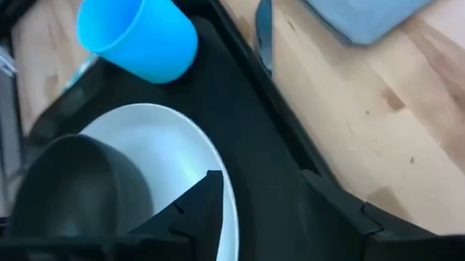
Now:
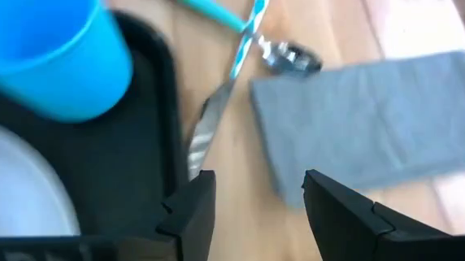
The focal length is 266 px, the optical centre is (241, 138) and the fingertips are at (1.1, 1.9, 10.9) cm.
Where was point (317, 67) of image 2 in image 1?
out of view
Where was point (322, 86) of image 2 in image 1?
out of view
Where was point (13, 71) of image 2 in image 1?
[110, 47]
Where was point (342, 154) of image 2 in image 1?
out of view
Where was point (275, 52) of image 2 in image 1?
out of view
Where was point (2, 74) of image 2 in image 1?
[103, 51]
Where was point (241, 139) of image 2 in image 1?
[297, 24]
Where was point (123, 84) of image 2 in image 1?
[193, 41]
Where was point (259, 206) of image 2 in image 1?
[338, 63]
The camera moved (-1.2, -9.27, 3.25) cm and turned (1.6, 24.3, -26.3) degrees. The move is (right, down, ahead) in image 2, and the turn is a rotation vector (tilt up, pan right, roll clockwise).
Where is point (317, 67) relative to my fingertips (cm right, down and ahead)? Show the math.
Same point in image 1: out of view, so can't triangulate
Estimated depth ≈ 23.8 cm
Right of the camera = (x - centre x) · depth / focal length = (317 - 241) · 23.8 / 266 = 6.8 cm
Down from the camera = (y - centre y) · depth / focal length = (67 - 138) · 23.8 / 266 = -6.4 cm
Offset = (right, down, depth) - fingertips = (6.8, -6.4, 23.8) - (1.1, 1.9, 10.9) = (5.7, -8.3, 12.9) cm
Would closing now pinch that exact spot? no
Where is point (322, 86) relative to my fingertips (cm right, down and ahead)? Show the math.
Same point in image 1: out of view, so can't triangulate
Estimated depth ≈ 24.9 cm
Right of the camera = (x - centre x) · depth / focal length = (322 - 241) · 24.9 / 266 = 7.6 cm
Down from the camera = (y - centre y) · depth / focal length = (86 - 138) · 24.9 / 266 = -4.9 cm
Offset = (right, down, depth) - fingertips = (7.6, -4.9, 24.9) - (1.1, 1.9, 10.9) = (6.5, -6.8, 14.0) cm
Would closing now pinch that exact spot? no
